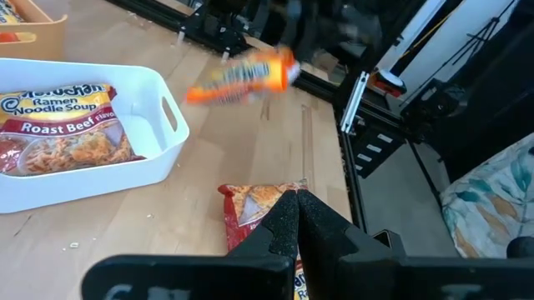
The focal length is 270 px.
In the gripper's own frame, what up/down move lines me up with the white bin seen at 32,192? Move 6.2 cm down.
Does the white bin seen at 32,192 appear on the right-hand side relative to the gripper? Nope
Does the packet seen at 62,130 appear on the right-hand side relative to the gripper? Nope
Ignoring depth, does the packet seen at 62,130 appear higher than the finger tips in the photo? Yep.
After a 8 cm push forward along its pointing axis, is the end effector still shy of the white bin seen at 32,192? Yep
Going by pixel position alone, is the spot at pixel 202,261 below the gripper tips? Yep.
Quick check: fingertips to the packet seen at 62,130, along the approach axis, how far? Around 16.7 cm to go.
